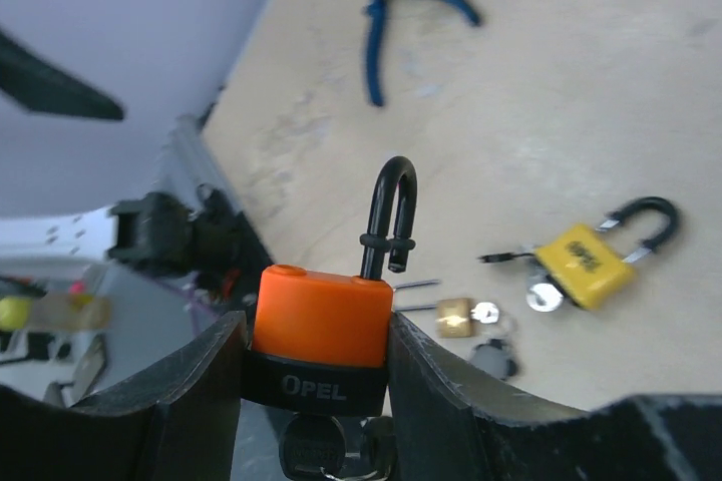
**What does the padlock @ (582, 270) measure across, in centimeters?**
I'd estimate 4.3 cm.

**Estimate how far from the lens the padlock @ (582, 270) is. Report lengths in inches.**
Roughly 10.4 in.

